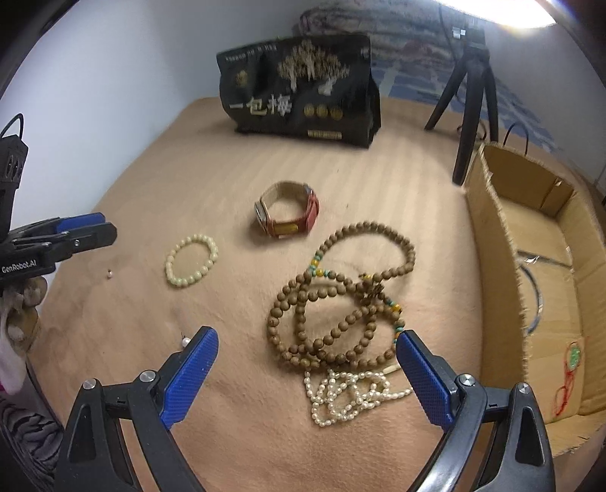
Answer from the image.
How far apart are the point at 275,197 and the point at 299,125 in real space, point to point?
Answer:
Roughly 12.9 cm.
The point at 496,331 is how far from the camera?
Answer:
Roughly 11.0 cm.
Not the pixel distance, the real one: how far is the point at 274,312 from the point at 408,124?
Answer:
Roughly 33.7 cm.
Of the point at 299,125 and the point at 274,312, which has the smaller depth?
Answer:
The point at 274,312.
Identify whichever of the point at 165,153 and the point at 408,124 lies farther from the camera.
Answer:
The point at 165,153.
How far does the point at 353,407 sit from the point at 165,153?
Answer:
Roughly 48.5 cm.
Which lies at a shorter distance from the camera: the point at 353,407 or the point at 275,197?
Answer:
The point at 353,407.
